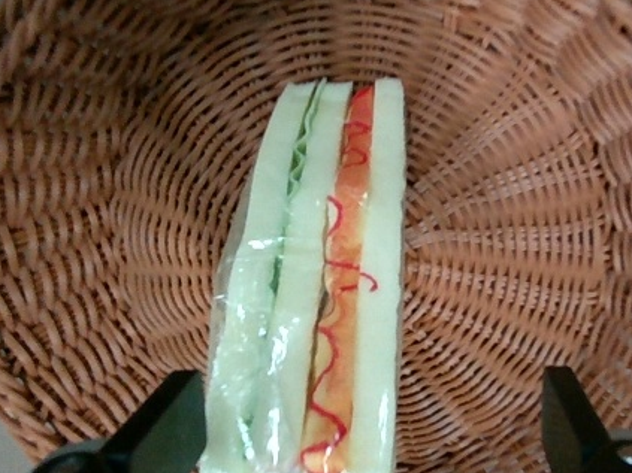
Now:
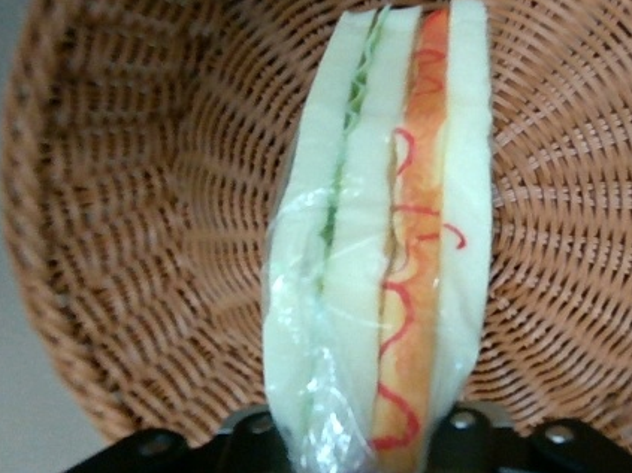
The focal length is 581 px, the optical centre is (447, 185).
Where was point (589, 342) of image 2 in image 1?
[499, 369]
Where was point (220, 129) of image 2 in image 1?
[156, 171]
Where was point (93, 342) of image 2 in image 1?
[27, 375]
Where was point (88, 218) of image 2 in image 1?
[24, 257]
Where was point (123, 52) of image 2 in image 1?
[60, 102]
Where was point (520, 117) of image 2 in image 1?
[436, 167]
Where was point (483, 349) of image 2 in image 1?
[402, 377]
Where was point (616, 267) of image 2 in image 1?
[523, 303]
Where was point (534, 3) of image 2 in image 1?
[449, 66]
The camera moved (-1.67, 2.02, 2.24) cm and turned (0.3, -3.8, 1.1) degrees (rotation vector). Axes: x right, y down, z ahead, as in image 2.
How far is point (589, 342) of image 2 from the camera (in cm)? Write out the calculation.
Match in image 1: (499, 369)
Lens distortion: small
Corrected for the turn = (499, 369) rotated by (-0.3, 3.8, -1.1) degrees = (542, 373)
Disparity in x = 542 − 589 = -47 px
Pixels from centre = 542 − 447 = 95 px
Depth = (focal length × move right − pixels from centre × move ahead) / disparity = (581 × (-1.67) − 95 × 2.24) / (-47) = (-970.27 − 212.8) / (-47) = -1183.07 / (-47) = 25.2 cm
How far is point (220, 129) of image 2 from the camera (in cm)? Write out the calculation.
Match in image 1: (156, 171)
Lens distortion: small
Corrected for the turn = (156, 171) rotated by (-0.3, 3.8, -1.1) degrees = (203, 179)
Disparity in y = 179 − 129 = 50 px
Pixels from centre = 179 − 185 = -6 px
Depth = (focal length × move down − pixels from centre × move ahead) / disparity = (581 × 2.02 − (-6) × 2.24) / 50 = (1173.62 − (-13.44)) / 50 = 1187.06 / 50 = 23.7 cm
